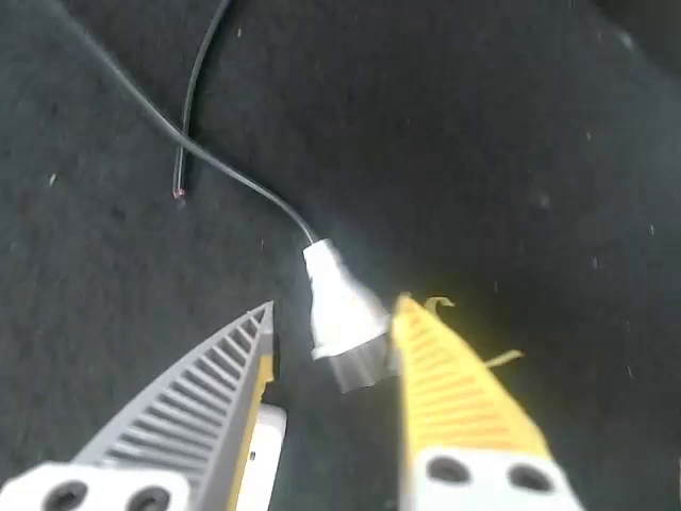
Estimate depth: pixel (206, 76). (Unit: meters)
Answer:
0.180 m
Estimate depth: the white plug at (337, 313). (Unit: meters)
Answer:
0.149 m
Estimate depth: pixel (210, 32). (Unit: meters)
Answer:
0.179 m
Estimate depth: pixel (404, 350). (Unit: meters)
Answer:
0.110 m
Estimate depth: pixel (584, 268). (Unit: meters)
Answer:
0.178 m
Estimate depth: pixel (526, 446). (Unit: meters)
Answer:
0.080 m
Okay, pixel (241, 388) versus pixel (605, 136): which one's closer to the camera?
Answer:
Pixel (241, 388)
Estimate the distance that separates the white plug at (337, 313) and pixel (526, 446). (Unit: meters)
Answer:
0.076 m
